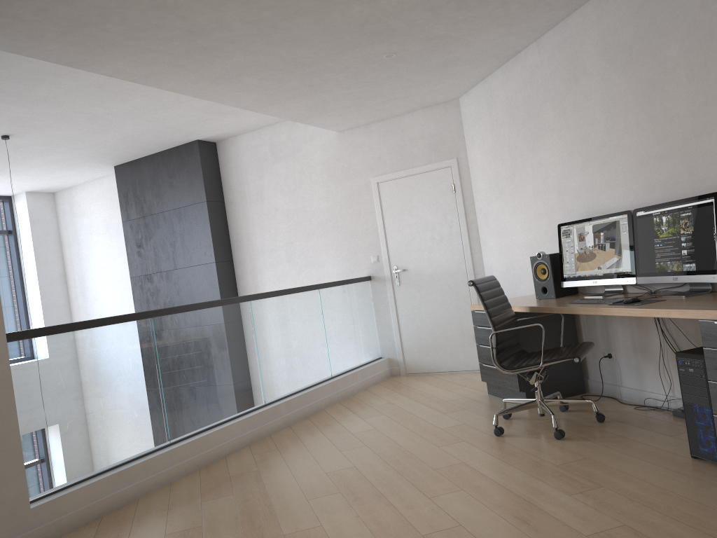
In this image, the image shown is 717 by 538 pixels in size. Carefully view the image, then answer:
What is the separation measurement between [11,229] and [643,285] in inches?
336

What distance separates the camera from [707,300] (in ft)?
10.3

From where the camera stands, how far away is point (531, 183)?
16.6 ft

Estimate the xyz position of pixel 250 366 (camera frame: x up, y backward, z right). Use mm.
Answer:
(-768, -4879, -850)

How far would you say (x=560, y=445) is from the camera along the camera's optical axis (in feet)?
11.6

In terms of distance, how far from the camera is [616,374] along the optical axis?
4369mm

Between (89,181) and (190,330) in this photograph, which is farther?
(89,181)

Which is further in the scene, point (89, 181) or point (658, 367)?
point (89, 181)

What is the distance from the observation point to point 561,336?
417cm

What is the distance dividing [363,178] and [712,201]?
3.97 m

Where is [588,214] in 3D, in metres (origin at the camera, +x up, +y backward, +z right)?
(0.39, -4.42, 1.64)

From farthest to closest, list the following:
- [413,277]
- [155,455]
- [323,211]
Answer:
[323,211]
[413,277]
[155,455]

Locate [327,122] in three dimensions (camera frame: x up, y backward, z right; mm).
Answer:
(1482, -6273, -315)

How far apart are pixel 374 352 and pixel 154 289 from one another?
3120 mm

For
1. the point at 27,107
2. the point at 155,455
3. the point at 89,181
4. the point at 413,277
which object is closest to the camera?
the point at 155,455

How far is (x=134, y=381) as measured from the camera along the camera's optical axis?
12.8ft

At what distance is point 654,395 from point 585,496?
153 centimetres

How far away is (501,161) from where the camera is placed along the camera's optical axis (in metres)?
5.48

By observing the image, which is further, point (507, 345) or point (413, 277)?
point (413, 277)

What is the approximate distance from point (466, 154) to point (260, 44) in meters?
2.70

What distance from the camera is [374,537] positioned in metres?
2.68

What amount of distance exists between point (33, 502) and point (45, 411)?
1.53 ft

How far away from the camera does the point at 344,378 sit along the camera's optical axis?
5.87 metres
